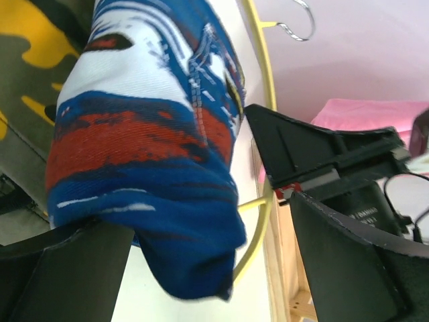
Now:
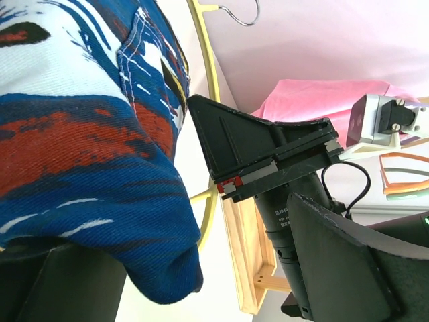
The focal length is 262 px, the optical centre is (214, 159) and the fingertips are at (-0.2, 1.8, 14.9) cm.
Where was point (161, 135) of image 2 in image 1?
[221, 141]
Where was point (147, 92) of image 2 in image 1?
[211, 99]
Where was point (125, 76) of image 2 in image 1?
[194, 83]
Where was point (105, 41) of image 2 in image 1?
[180, 51]
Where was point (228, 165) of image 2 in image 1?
[287, 172]
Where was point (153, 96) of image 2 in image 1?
[216, 103]
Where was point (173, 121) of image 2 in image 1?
[231, 129]
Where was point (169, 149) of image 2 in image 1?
[227, 154]
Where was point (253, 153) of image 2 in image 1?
[312, 161]
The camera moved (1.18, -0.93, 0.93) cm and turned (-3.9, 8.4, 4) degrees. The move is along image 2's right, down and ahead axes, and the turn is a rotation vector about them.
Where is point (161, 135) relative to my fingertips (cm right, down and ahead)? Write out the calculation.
Match in image 1: (221, 141)
Lens distortion: small
Without the rotation = (221, 141) rotated by (3.9, -8.4, -4) degrees = (180, 124)
Shift in x = 180 − 161 = 19 px
Pixels from centre = 180 − 214 = -34 px
Depth = (focal length × move right − pixels from centre × move ahead) ÷ shift = (262 × 1.18 − (-34) × 0.93) ÷ 19 = (309.16 − (-31.62)) ÷ 19 = 340.78 ÷ 19 = 17.9 cm
Right of the camera = (x − centre x) × depth ÷ focal length = (161 − 214) × 17.9 ÷ 262 = -3.6 cm
Down from the camera = (y − centre y) × depth ÷ focal length = (135 − 159) × 17.9 ÷ 262 = -1.6 cm
From the fingertips = (right, down, depth) − fingertips = (-3.6, -1.6, 17.9) − (-0.2, 1.8, 14.9) = (-3.4, -3.4, 3.0) cm
Is that point where the fingertips would close? no
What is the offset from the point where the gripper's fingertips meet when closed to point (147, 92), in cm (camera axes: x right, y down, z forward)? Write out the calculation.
Match in image 1: (211, 99)
Lens distortion: small
Without the rotation = (211, 99) rotated by (3.9, -8.4, -4) degrees = (167, 81)
Shift in x = 167 − 147 = 20 px
Pixels from centre = 167 − 214 = -47 px
Depth = (focal length × move right − pixels from centre × move ahead) ÷ shift = (262 × 1.18 − (-47) × 0.93) ÷ 20 = (309.16 − (-43.71)) ÷ 20 = 352.87 ÷ 20 = 17.6 cm
Right of the camera = (x − centre x) × depth ÷ focal length = (147 − 214) × 17.6 ÷ 262 = -4.5 cm
Down from the camera = (y − centre y) × depth ÷ focal length = (92 − 159) × 17.6 ÷ 262 = -4.5 cm
From the fingertips = (right, down, depth) − fingertips = (-4.5, -4.5, 17.6) − (-0.2, 1.8, 14.9) = (-4.3, -6.3, 2.7) cm
Is that point where the fingertips would close? no
